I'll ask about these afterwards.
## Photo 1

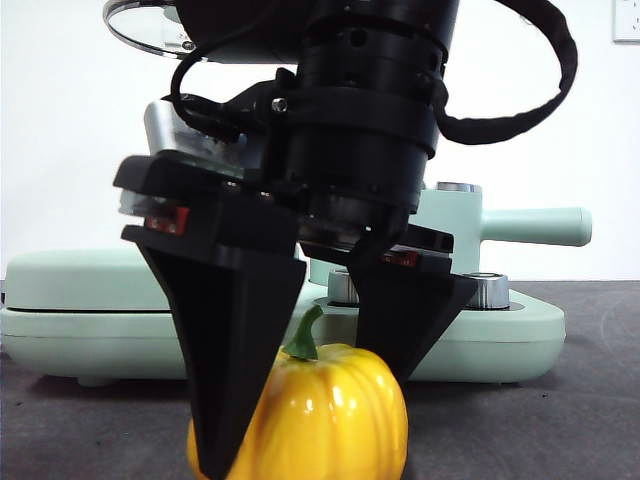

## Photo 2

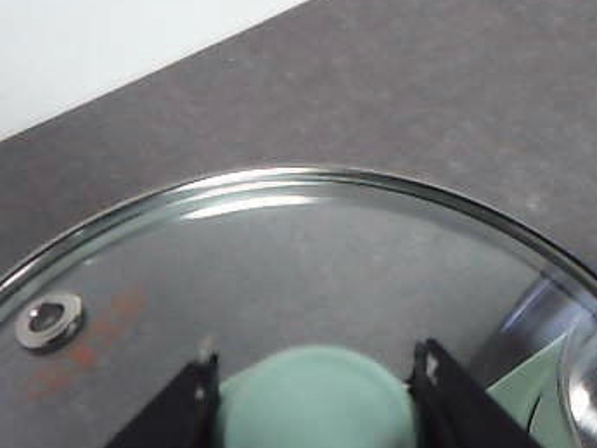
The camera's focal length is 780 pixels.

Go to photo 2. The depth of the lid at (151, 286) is 16.7cm.
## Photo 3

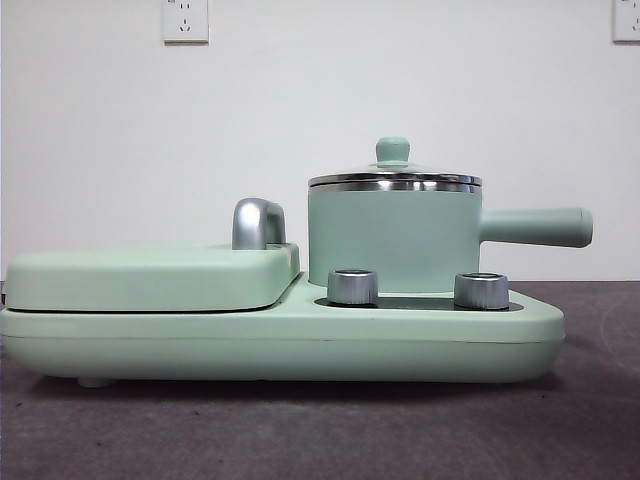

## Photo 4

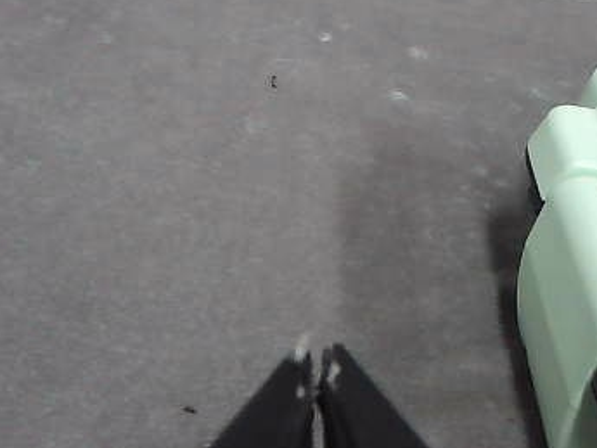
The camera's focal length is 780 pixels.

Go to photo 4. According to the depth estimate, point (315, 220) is 35.6cm from the camera.
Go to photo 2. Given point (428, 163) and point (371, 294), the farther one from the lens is point (428, 163).
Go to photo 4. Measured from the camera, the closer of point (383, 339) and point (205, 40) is point (383, 339).
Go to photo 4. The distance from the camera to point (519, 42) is 57.1cm.
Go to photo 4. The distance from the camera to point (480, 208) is 38.3cm.
